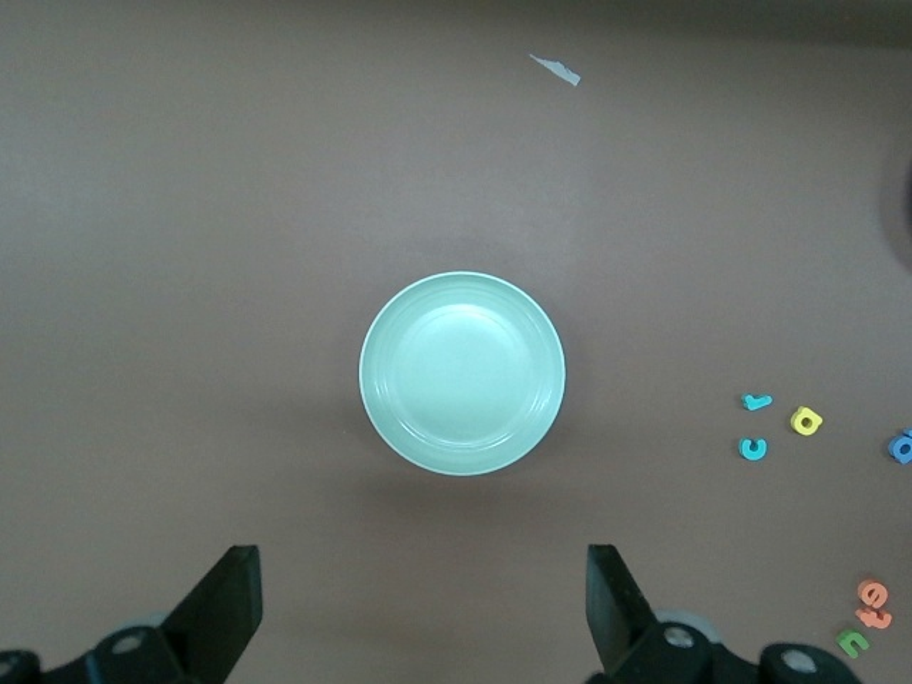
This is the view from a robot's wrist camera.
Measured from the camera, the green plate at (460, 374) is 21.7in away.
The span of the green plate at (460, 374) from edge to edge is 7.8in.
